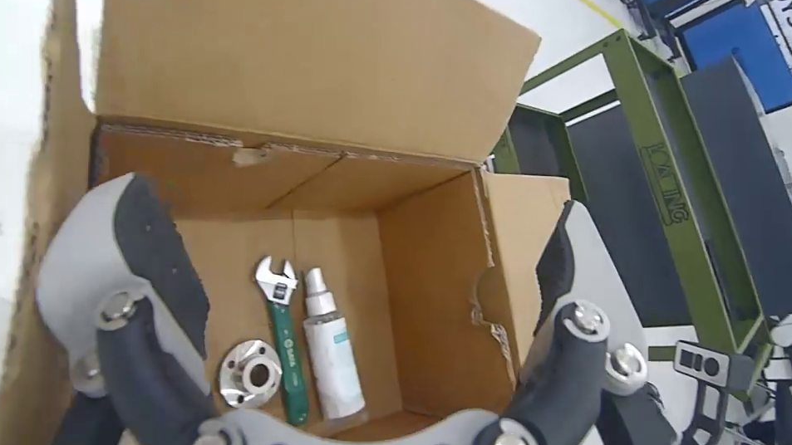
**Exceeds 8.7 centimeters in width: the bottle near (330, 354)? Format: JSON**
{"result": false}

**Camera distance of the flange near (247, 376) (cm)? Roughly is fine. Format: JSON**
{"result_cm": 33}

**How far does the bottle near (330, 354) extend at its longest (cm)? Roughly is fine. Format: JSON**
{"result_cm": 13}

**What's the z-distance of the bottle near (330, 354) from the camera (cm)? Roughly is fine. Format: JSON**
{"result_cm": 35}

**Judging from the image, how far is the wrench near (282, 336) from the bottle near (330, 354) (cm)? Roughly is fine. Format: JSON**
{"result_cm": 5}

